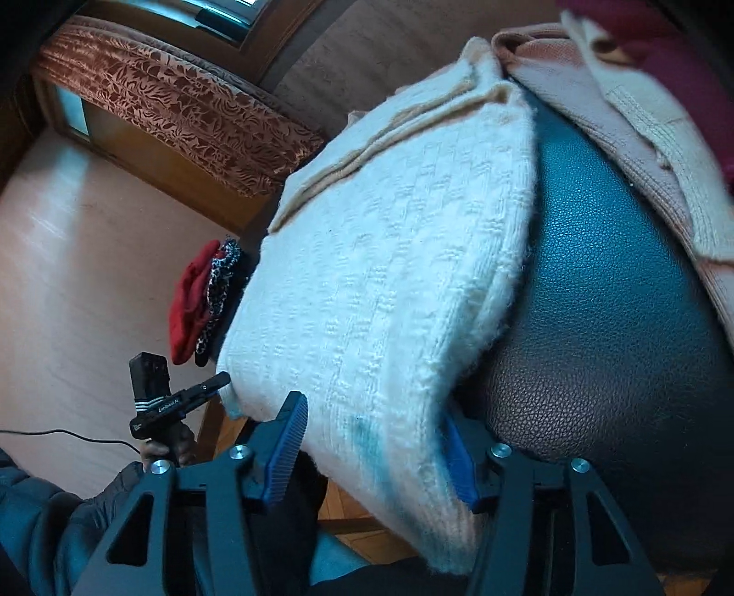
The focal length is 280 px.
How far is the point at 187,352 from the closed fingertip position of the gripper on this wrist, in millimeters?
646

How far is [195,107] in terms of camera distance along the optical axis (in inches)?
21.22

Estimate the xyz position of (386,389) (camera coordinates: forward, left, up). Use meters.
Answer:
(0.126, -0.009, -0.033)

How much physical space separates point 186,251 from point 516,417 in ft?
6.066

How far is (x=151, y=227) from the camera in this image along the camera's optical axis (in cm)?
128.8

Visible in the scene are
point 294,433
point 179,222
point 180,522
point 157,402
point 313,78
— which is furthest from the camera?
point 179,222

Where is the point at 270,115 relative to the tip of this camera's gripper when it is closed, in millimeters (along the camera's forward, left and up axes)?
(468, 264, 589)

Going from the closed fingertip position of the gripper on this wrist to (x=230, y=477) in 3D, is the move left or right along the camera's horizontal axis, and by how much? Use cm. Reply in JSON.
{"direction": "left", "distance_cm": 3.9}

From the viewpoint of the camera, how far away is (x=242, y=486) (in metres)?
0.064

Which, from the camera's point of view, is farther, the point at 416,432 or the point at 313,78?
the point at 313,78

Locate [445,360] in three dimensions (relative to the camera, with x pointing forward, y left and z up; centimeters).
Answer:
(10.9, -3.1, -1.7)

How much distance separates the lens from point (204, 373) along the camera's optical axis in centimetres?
153.4

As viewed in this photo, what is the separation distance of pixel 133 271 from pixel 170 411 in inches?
56.80

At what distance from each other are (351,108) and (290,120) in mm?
179

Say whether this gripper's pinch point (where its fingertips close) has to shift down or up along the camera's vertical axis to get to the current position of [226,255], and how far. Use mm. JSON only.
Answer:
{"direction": "up", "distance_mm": 181}

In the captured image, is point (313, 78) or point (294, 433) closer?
point (294, 433)

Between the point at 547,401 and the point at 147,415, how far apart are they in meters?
0.493

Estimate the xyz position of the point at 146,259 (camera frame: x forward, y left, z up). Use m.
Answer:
(1.274, 1.304, 0.343)

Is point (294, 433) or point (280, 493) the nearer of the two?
point (280, 493)

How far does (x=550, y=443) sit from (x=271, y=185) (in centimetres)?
99.8

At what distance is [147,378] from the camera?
1.160ft

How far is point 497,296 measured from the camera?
0.116 meters

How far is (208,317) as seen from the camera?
585mm

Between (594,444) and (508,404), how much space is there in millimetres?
44

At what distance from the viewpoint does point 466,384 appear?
127 mm

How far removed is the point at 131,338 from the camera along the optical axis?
1.203 metres

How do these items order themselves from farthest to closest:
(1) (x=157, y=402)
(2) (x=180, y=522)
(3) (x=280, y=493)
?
(1) (x=157, y=402) > (3) (x=280, y=493) > (2) (x=180, y=522)
